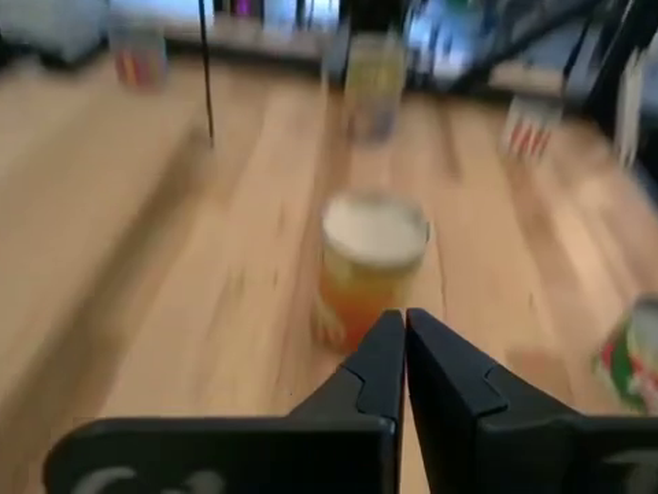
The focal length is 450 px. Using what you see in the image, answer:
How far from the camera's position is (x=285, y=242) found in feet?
1.268

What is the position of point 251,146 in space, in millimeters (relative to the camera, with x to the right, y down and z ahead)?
(-84, -110, 496)

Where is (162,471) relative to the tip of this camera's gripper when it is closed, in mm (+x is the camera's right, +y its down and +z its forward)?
(-32, -2, -71)

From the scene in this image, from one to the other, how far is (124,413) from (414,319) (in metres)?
0.230

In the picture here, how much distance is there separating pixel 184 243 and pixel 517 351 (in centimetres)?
27.6

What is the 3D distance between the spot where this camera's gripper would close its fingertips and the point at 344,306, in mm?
164

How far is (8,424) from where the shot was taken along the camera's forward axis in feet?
0.803

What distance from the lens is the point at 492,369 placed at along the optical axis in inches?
2.77

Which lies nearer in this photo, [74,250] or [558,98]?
[74,250]

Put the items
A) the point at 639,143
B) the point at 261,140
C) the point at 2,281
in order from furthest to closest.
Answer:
the point at 639,143
the point at 261,140
the point at 2,281

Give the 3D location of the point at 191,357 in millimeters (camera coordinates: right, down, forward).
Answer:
(-89, 72, 296)

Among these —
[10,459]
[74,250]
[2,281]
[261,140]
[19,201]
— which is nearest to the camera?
[10,459]

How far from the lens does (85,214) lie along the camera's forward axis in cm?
32.3

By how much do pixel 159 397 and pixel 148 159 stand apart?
0.199m

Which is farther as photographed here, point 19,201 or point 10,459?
point 19,201

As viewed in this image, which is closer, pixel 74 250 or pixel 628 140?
pixel 74 250

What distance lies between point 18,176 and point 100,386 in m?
0.180

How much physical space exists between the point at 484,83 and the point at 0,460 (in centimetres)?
68.0

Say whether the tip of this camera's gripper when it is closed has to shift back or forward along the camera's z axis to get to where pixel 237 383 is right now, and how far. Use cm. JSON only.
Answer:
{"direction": "forward", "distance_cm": 17.5}

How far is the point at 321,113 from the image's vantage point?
571 millimetres

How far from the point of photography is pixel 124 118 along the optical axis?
16.61 inches

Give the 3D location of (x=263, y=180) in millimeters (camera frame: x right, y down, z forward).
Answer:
(-64, -66, 450)

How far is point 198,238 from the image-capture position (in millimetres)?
380

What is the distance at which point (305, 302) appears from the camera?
339mm

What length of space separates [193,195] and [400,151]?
242mm

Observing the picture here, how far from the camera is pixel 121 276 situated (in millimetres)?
342

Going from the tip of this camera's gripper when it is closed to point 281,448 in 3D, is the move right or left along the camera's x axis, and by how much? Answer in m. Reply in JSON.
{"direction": "left", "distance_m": 0.022}
